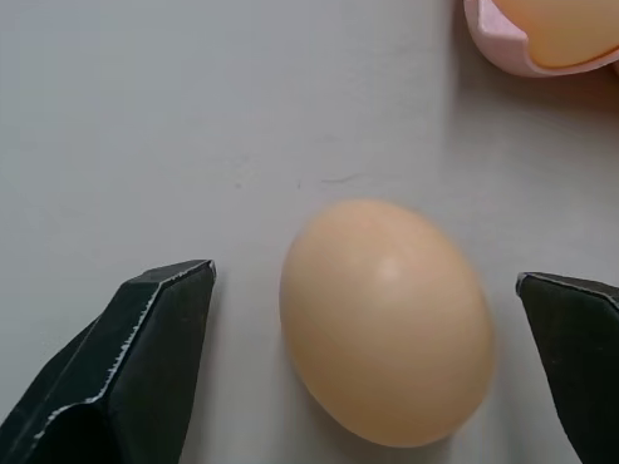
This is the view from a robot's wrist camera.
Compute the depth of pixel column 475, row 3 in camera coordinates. 0.113 meters
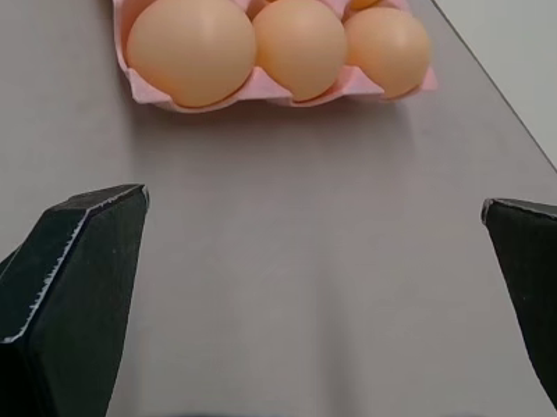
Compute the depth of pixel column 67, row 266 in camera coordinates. 0.066 meters
